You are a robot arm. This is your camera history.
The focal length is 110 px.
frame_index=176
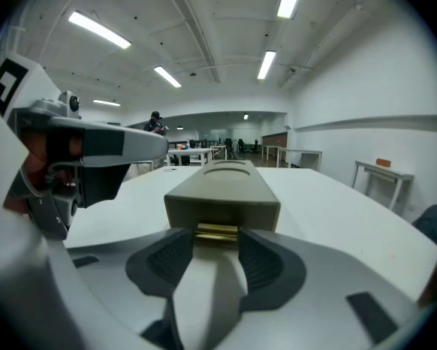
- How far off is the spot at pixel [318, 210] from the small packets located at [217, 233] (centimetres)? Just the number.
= 21.6
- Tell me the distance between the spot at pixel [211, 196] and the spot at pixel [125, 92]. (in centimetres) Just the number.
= 655.8
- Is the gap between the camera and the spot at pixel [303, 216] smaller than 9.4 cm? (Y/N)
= N
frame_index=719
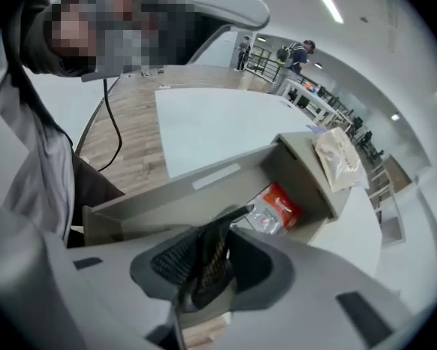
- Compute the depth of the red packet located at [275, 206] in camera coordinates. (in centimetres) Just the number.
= 13.1
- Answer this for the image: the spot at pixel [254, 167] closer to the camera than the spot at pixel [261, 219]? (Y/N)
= N
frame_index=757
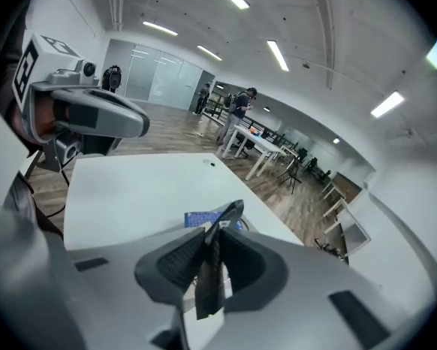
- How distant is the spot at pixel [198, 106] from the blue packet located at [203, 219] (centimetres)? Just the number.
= 592.6
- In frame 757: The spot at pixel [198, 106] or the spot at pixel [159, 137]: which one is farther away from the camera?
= spot at pixel [198, 106]
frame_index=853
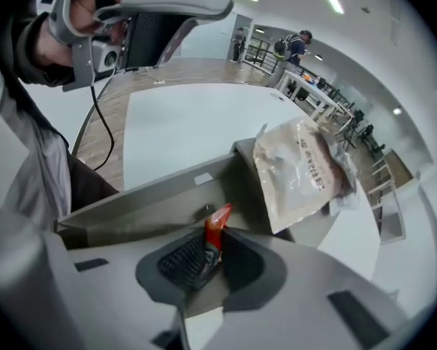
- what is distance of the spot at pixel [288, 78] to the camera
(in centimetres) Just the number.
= 131.0
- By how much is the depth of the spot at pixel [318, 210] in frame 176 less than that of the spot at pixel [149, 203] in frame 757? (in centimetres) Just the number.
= 7.0
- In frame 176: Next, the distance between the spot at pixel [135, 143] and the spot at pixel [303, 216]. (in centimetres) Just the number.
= 25.7
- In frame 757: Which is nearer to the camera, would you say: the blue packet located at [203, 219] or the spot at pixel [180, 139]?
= blue packet located at [203, 219]
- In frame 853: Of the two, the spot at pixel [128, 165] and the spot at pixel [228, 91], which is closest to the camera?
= spot at pixel [128, 165]
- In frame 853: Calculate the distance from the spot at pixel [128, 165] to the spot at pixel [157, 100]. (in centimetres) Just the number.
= 18.7
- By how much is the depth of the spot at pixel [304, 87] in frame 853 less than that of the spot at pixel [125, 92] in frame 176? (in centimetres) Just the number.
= 230.5
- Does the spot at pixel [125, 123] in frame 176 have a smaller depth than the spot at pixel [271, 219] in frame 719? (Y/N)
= N
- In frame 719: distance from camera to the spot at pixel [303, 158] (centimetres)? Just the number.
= 10.6
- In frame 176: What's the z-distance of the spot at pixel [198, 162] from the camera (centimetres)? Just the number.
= 456.0
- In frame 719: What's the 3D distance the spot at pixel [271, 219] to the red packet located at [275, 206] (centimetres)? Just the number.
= 1.8
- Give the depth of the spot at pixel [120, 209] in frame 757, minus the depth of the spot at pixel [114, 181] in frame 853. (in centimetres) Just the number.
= -59.8
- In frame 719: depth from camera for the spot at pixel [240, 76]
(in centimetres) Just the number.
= 329.9
